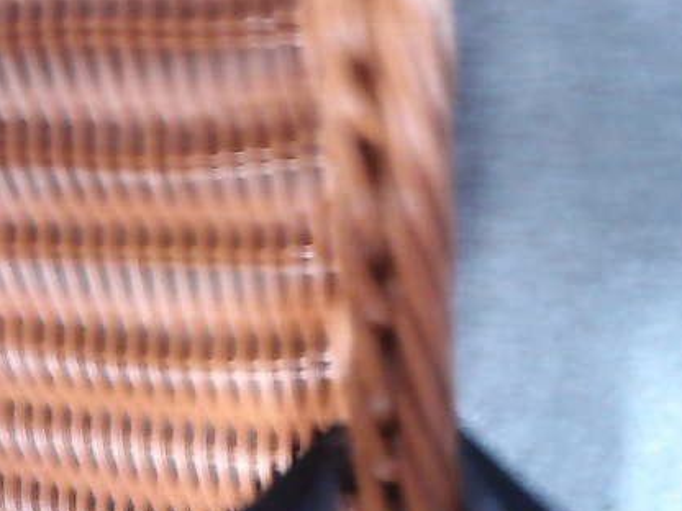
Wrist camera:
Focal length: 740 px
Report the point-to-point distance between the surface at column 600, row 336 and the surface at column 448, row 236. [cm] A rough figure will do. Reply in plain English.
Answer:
It comes to 7 cm.
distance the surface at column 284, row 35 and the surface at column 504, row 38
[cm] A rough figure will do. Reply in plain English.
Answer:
Estimated: 4 cm.
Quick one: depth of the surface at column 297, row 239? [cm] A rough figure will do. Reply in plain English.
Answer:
Estimated at 15 cm.
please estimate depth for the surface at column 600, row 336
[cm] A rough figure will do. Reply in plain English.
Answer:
15 cm from the camera.
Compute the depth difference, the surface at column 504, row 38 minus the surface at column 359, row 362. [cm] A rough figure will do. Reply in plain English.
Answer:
It's 4 cm deeper.
